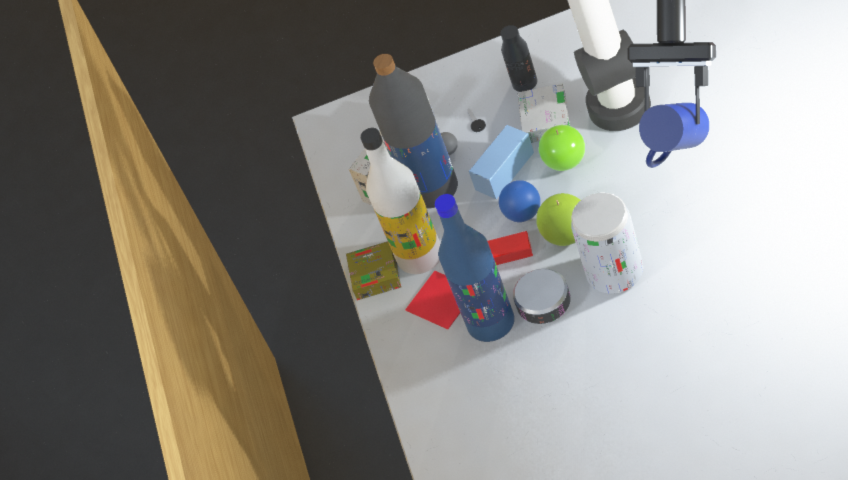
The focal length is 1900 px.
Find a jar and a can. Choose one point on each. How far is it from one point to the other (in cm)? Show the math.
Jar: at (607, 243), depth: about 280.0 cm
Can: at (541, 296), depth: about 289.0 cm
Difference across the image: about 12.2 cm
Depth difference = 289.0 - 280.0 = 9.0 cm
Total distance = sqrt(difference across the image^2 + depth difference^2) = sqrt(12.2^2 + 9.0^2) = 15.2 cm
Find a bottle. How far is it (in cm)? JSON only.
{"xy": [517, 60], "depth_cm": 313.6}
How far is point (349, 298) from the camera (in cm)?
383.2
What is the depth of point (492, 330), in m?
2.884
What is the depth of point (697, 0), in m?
3.226
